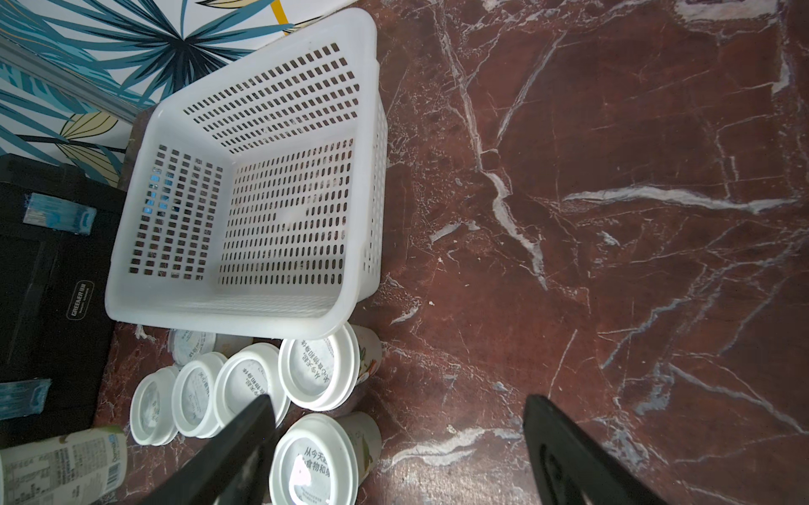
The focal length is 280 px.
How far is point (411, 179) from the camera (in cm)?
31.2
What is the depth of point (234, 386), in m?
0.258
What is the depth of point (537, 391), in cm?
22.3
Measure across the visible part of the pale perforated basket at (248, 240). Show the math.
Actual size ≈ 27.0 cm
Edge pixels: (239, 334), (256, 51)
Size in pixels = √((256 - 239)² + (334 - 51)²) = 284 px
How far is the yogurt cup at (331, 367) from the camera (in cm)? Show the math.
Actual size ≈ 8.9 cm
Edge pixels: (280, 382), (381, 354)
Size in pixels = √((381 - 280)² + (382 - 354)²) = 105 px
Depth = focal length · actual size / size in pixels = 280 · 8.9 / 105 = 23.7 cm
